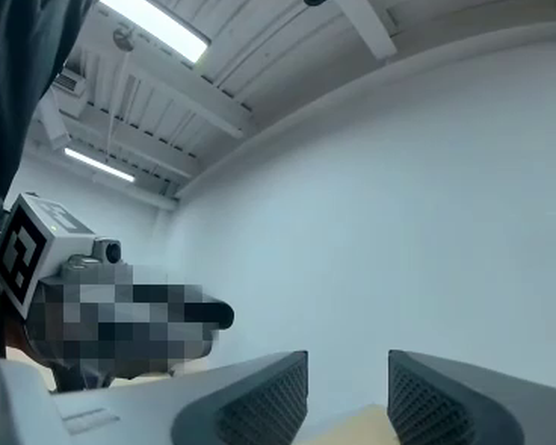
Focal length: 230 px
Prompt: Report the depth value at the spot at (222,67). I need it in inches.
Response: About 78.9 inches

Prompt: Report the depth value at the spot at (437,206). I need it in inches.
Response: About 31.3 inches

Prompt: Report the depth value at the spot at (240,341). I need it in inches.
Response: About 63.3 inches

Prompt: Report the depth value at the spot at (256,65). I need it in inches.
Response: About 75.0 inches

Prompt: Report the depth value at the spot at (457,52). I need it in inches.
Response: About 33.9 inches

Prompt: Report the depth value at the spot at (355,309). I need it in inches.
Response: About 37.8 inches

